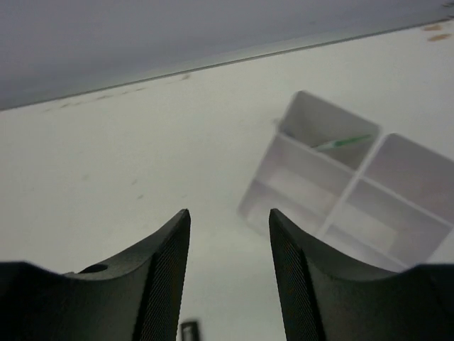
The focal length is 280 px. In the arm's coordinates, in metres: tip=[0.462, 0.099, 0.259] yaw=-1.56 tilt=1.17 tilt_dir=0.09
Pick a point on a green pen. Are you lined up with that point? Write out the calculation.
Green pen: at (343, 143)
Spot straight below the gripper: (264, 237)
Error right in the picture: about 0.094 m
Error up in the picture: about 0.090 m
Picture right, in the arm's axes = (cos(yaw), sin(yaw)) = (cos(-1.56), sin(-1.56)) = (0.011, -1.000)
Picture up, in the arm's axes = (-sin(yaw), cos(yaw)) = (1.000, 0.011)
Move = error right * picture right + error up * picture up = 0.094 * (0.011, -1.000) + 0.090 * (1.000, 0.011) = (0.091, -0.093) m
Target = tip + move = (0.462, 0.099) + (0.091, -0.093) = (0.553, 0.006) m
Distance to move = sqrt(0.091^2 + (-0.093)^2) = 0.130 m
Lined up (within 0.02 m)? 0.130 >= 0.02, so no
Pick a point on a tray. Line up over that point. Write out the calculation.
Tray: at (347, 192)
Spot straight below the gripper: (264, 237)
Error right in the picture: about 0.092 m
Error up in the picture: about 0.036 m
Picture right, in the arm's axes = (cos(yaw), sin(yaw)) = (cos(-1.56), sin(-1.56)) = (0.011, -1.000)
Picture up, in the arm's axes = (-sin(yaw), cos(yaw)) = (1.000, 0.011)
Move = error right * picture right + error up * picture up = 0.092 * (0.011, -1.000) + 0.036 * (1.000, 0.011) = (0.037, -0.092) m
Target = tip + move = (0.462, 0.099) + (0.037, -0.092) = (0.499, 0.007) m
Distance to move = sqrt(0.037^2 + (-0.092)^2) = 0.099 m
Already lined up (within 0.02 m)? 0.099 >= 0.02, so no
